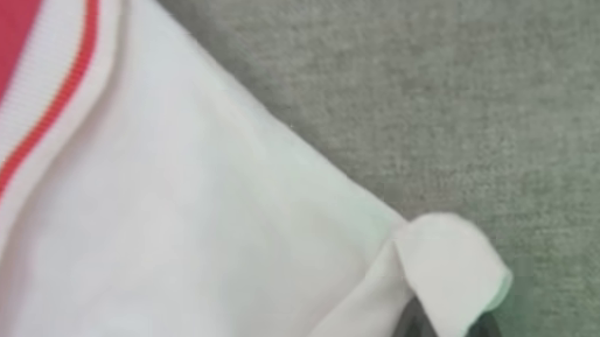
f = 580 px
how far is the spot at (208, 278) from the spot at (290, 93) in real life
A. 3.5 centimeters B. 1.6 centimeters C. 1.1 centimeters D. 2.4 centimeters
A
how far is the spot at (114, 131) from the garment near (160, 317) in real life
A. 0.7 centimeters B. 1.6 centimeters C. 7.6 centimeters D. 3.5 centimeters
D
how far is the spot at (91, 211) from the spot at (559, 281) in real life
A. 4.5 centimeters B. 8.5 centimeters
B
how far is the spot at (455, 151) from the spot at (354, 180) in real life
1.8 centimeters.
